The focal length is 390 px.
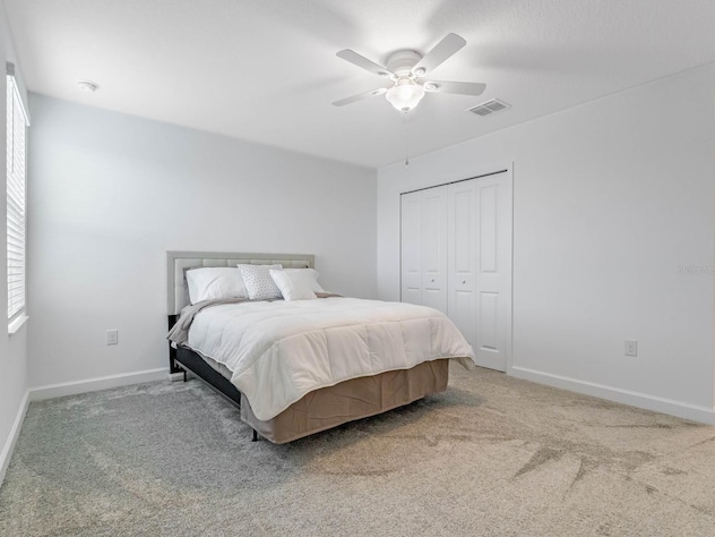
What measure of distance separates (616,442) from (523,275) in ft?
5.45

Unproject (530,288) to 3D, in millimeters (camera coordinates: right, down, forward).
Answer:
(1597, 184, 3575)

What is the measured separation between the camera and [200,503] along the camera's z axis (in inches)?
66.5

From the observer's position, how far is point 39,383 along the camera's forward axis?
119 inches

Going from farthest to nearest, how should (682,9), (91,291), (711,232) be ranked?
(91,291) → (711,232) → (682,9)

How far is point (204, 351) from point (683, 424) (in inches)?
129

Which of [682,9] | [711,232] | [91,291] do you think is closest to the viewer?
[682,9]

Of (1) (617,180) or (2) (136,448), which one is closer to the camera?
(2) (136,448)

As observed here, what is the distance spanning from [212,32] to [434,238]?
3.10 metres

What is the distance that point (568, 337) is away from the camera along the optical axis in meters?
3.30

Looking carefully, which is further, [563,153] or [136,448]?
[563,153]

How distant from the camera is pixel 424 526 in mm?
1541

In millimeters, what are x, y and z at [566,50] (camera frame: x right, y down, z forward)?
(1287, -1342, 2385)

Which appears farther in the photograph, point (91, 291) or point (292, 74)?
point (91, 291)

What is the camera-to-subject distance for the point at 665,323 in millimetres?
2752

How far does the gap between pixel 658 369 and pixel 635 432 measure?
0.65 m

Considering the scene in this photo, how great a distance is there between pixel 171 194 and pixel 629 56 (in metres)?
3.74

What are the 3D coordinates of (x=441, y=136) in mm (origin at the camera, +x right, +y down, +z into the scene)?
(871, -1360, 3996)

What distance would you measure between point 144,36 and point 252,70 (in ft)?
2.14

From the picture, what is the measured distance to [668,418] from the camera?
8.66ft

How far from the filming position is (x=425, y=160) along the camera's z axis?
182 inches

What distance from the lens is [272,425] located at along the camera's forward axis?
206 centimetres

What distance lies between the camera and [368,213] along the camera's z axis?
17.2 feet
